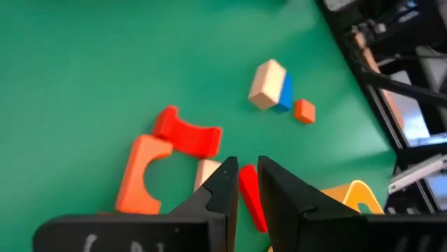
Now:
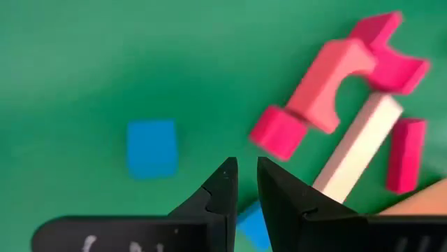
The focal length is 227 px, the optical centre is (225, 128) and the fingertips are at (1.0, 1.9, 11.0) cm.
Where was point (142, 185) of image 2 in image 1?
out of view
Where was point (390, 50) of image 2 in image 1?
[190, 125]
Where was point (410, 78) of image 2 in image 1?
[210, 144]
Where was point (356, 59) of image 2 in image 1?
[152, 148]
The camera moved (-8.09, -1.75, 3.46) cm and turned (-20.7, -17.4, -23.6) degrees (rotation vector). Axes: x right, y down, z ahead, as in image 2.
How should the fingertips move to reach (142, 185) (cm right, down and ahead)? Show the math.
In image 1: out of view, so can't triangulate
Depth ≈ 15.6 cm
Right of the camera = (x - centre x) × depth / focal length = (142 - 225) × 15.6 / 227 = -5.7 cm
Down from the camera = (y - centre y) × depth / focal length = (185 - 128) × 15.6 / 227 = 3.9 cm
Offset = (right, down, depth) - fingertips = (-5.7, 3.9, 15.6) - (1.0, 1.9, 11.0) = (-6.7, 2.0, 4.6) cm
Between the fingers? no
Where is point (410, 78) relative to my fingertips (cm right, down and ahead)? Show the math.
In image 1: (210, 144)
Lens distortion: small
Corrected for the turn = (210, 144) rotated by (20.7, 17.4, 23.6) degrees = (292, 68)
Shift in x = 292 - 410 = -118 px
Pixels from centre = 292 - 225 = 67 px
Depth = (focal length × move right - pixels from centre × move ahead) / shift = (227 × (-8.09) - 67 × 3.46) / (-118) = (-1836.43 - 231.82) / (-118) = -2068.25 / (-118) = 17.5 cm
Right of the camera ≈ 14.5 cm
Down from the camera ≈ -3.8 cm
Offset = (right, down, depth) - fingertips = (14.5, -3.8, 17.5) - (1.0, 1.9, 11.0) = (13.5, -5.7, 6.5) cm
Between the fingers? no
